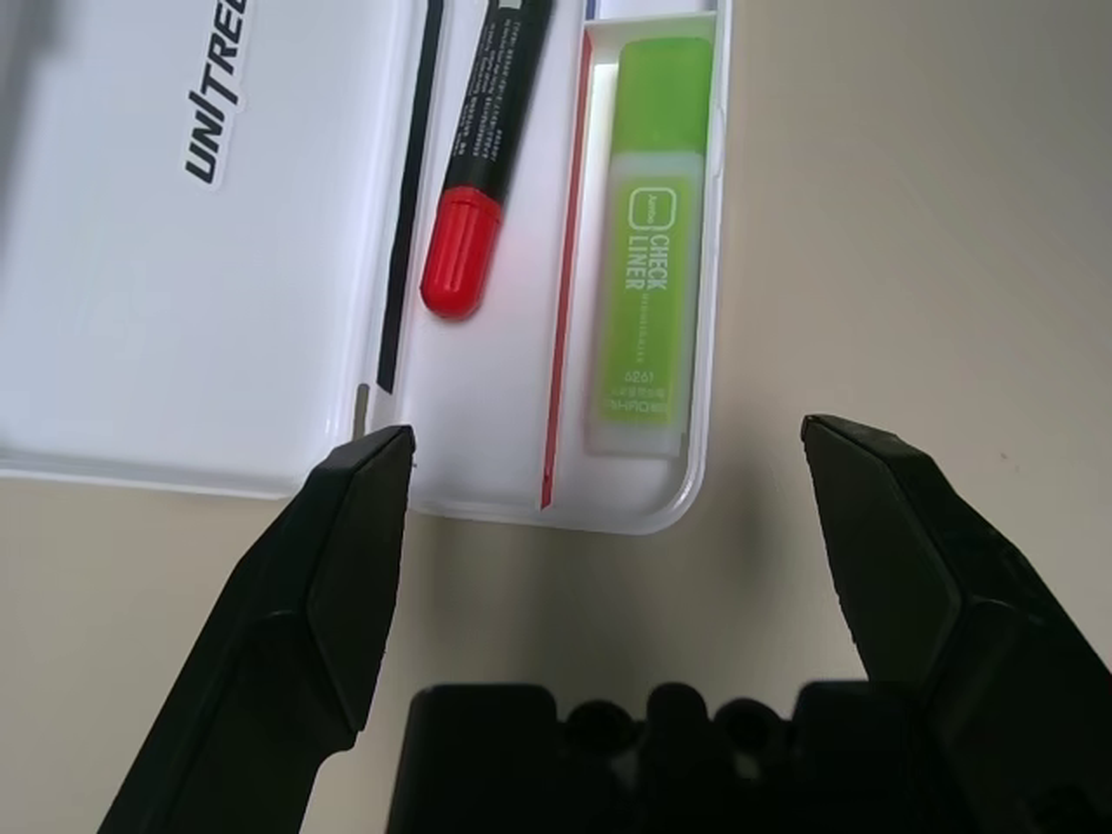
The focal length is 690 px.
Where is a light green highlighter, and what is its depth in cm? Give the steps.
Position in the image: (652, 261)
Edges: (605, 232), (700, 239)
Apparent size = sqrt((700 - 605)**2 + (239 - 232)**2) = 95 px
True size ~ 2.4 cm
Distance = focal length * true size / apparent size = 690 * 2.4 / 95 = 17.4 cm
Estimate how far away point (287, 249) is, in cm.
17.0
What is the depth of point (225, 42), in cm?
16.1
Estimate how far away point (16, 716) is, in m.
0.189
